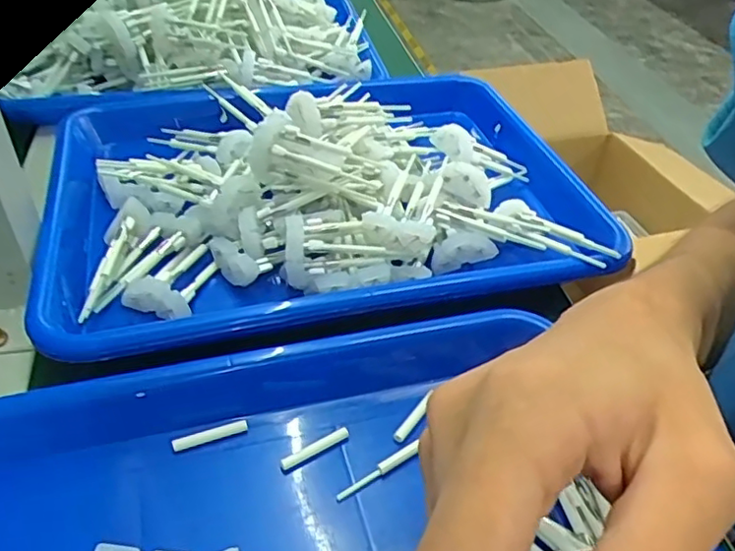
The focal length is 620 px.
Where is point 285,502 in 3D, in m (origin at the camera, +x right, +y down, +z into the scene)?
(-0.035, 0.096, 0.264)

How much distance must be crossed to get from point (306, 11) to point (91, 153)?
24.8cm

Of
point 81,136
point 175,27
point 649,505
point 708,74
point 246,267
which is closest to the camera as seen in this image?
point 649,505

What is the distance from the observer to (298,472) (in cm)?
27.5

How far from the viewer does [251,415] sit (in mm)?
292

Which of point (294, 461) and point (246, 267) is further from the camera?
point (246, 267)

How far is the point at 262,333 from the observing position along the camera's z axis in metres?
0.32

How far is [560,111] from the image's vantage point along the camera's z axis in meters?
1.37

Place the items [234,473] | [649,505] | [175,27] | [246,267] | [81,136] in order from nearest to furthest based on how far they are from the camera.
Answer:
[649,505] < [234,473] < [246,267] < [81,136] < [175,27]

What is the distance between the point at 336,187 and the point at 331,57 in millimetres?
227

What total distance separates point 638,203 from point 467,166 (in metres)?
1.20

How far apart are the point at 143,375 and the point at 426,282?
147mm

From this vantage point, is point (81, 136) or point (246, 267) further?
point (81, 136)

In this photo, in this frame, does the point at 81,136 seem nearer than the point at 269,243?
No

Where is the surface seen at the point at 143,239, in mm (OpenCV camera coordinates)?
(-130, -21, 361)

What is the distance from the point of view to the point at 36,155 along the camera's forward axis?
47.7 centimetres

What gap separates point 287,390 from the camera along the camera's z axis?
296 millimetres

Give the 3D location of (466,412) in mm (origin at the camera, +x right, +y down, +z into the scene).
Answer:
(25, 34, 154)

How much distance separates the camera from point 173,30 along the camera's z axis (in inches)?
18.82

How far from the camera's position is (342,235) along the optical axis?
13.61 inches

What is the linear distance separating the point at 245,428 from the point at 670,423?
19.2cm

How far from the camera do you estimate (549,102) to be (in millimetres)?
1355

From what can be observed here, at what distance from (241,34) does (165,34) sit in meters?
0.06
